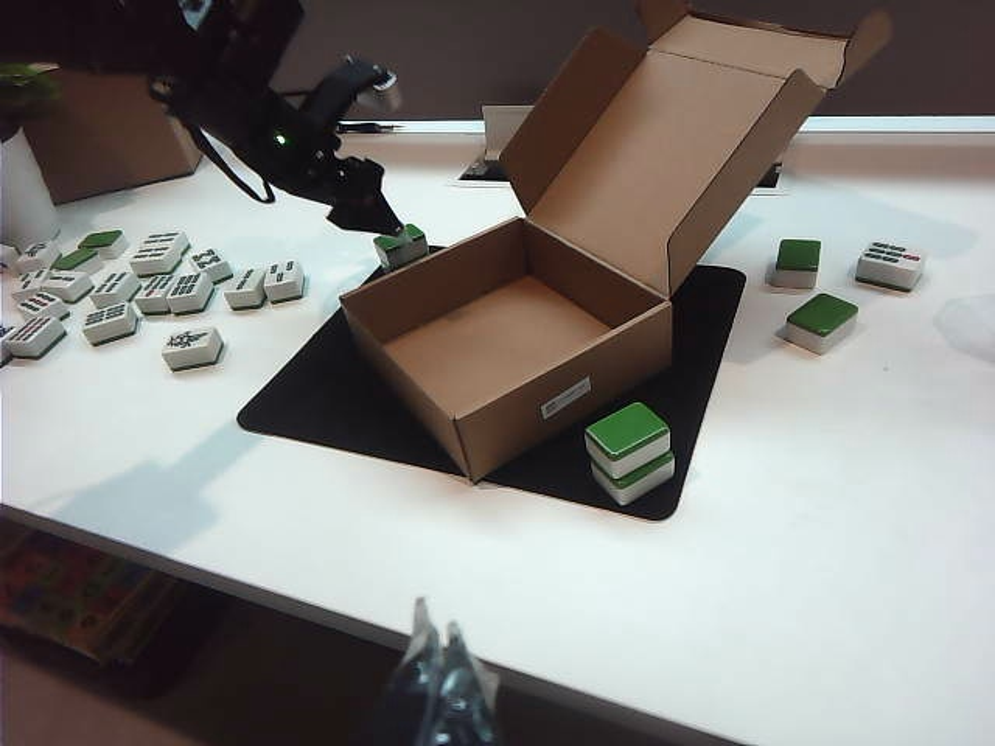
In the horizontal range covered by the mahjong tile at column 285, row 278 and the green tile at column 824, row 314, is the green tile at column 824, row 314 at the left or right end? right
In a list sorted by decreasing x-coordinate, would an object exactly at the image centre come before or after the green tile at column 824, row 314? after
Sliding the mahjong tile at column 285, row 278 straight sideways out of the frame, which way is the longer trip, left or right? right
